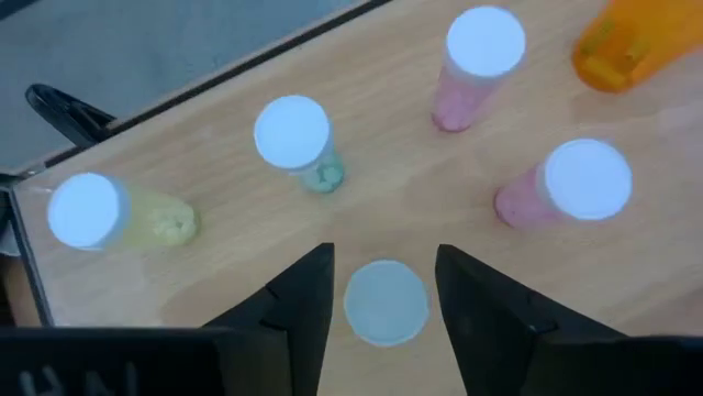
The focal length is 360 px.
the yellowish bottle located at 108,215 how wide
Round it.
about 1 inch

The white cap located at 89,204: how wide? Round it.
about 1 inch

